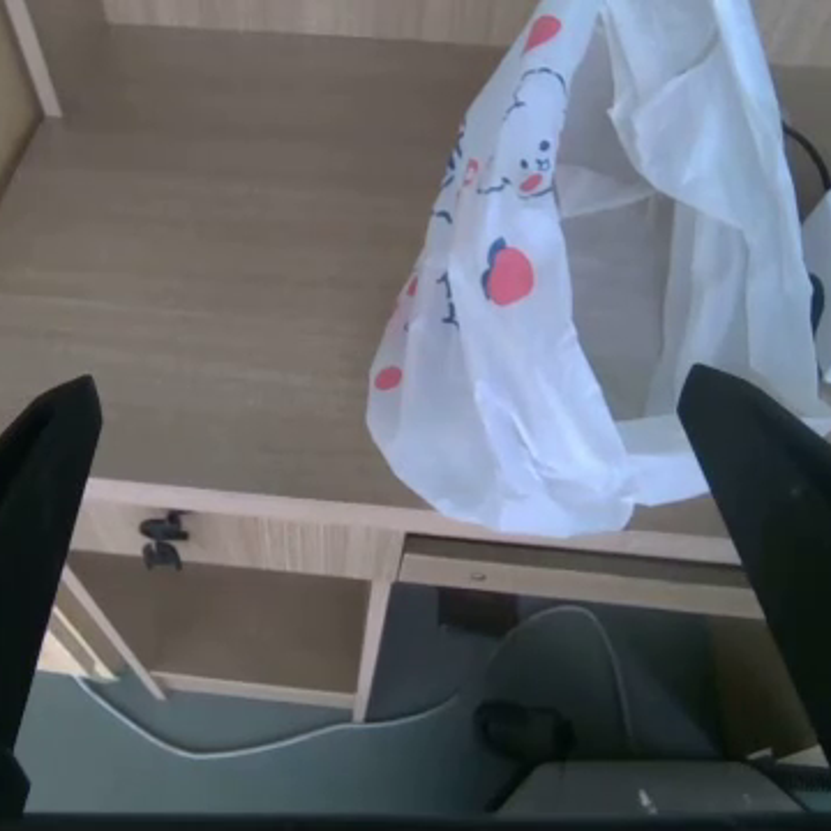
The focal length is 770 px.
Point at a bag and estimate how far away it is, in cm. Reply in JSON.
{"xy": [605, 275], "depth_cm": 53.5}
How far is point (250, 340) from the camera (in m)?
0.51
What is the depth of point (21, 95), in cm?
61.1
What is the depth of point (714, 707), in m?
1.07
